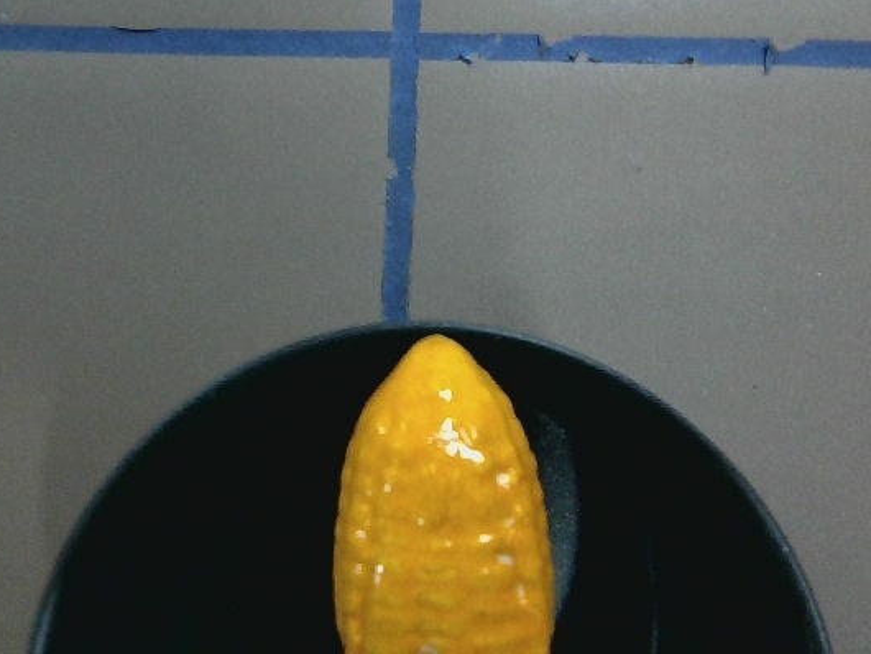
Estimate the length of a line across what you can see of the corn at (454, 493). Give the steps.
Actual span ≈ 4.8 cm
Edges: (341, 493), (543, 493)
Span in the image = 543 - 341 = 202 px
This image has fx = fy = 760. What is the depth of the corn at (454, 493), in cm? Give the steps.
Depth = focal length × actual span / span in the image = 760 × 4.8 / 202 = 18.1 cm
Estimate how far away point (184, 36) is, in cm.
27.5
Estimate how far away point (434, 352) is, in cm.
18.4
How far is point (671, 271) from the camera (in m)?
0.259
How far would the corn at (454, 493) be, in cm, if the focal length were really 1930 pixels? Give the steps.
Depth = focal length × actual span / span in the image = 1930 × 4.8 / 202 = 45.9 cm
